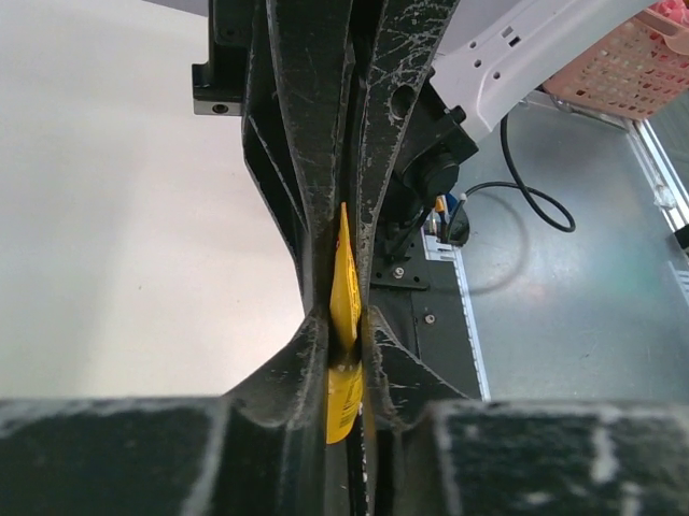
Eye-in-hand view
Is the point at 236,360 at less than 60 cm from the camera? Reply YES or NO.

YES

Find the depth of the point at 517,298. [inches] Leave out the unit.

19.5

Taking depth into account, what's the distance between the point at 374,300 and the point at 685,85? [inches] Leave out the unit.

26.0

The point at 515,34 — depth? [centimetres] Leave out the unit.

34.1

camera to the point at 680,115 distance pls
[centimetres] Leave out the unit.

265.5

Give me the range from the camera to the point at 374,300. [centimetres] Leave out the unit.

43.3

